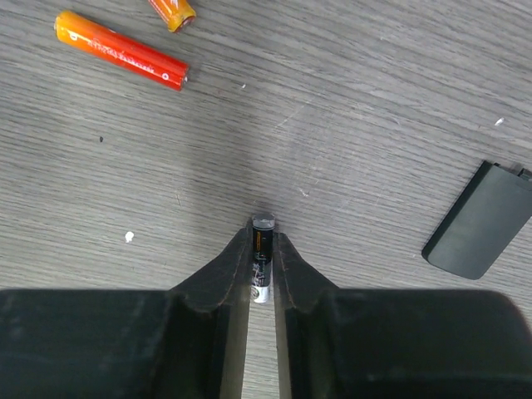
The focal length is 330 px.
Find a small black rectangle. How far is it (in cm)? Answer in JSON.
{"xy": [492, 209], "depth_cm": 15.5}
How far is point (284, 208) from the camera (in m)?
0.149
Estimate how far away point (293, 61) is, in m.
0.124
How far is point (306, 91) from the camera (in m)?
0.129
